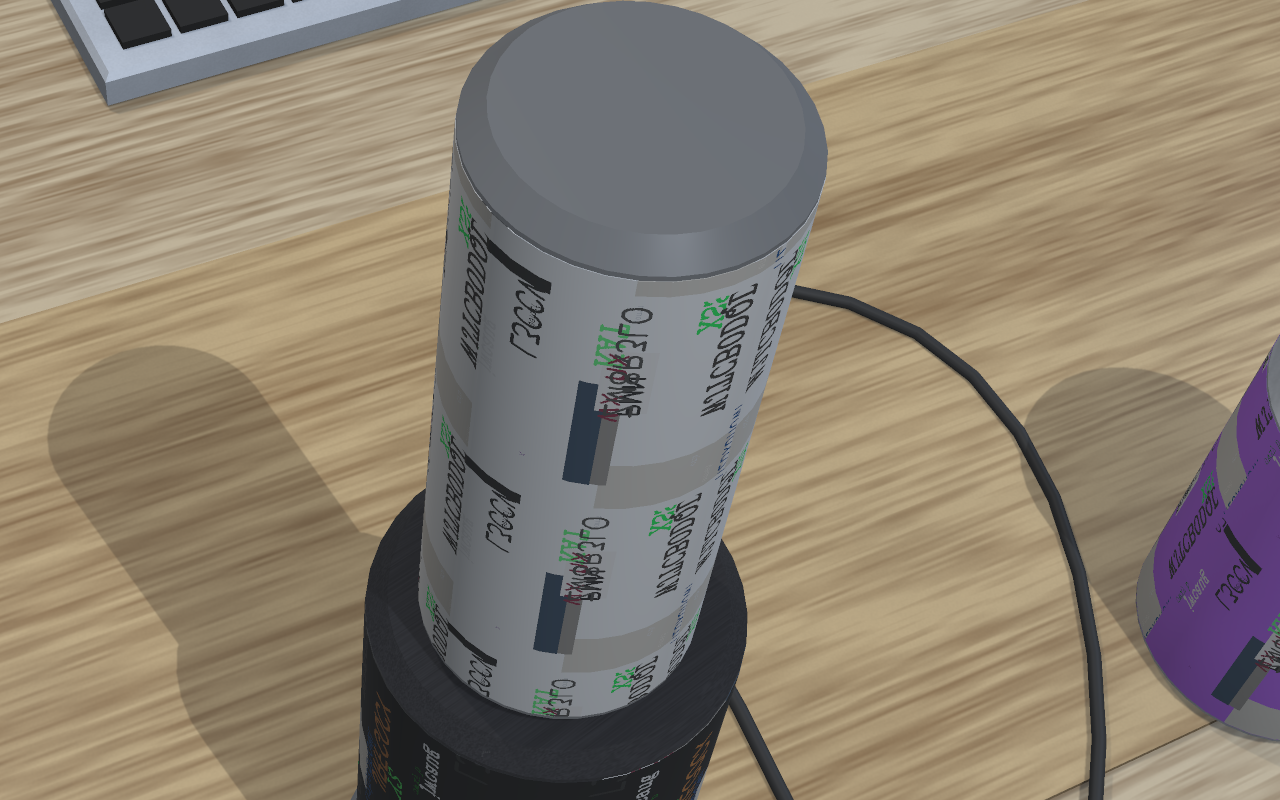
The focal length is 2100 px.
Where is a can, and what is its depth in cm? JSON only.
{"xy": [604, 342], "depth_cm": 29.3}
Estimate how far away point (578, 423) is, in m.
0.308
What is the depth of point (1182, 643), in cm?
56.2
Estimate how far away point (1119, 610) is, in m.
0.591
